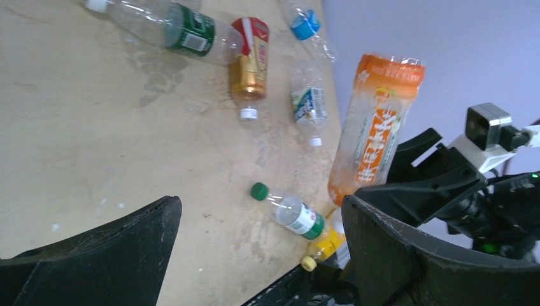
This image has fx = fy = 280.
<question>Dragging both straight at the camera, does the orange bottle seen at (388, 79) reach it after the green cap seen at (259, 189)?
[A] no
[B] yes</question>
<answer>[A] no</answer>
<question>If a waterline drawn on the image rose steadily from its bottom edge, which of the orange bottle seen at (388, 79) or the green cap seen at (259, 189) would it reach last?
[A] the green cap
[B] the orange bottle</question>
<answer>[B] the orange bottle</answer>
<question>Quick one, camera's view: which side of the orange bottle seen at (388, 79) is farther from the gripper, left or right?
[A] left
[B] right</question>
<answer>[B] right</answer>
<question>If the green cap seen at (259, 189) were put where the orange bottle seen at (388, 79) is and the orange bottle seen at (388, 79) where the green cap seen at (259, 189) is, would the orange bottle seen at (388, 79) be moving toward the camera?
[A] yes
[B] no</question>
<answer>[B] no</answer>
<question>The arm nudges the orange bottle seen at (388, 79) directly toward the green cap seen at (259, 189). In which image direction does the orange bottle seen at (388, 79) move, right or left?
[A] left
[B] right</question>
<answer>[A] left</answer>
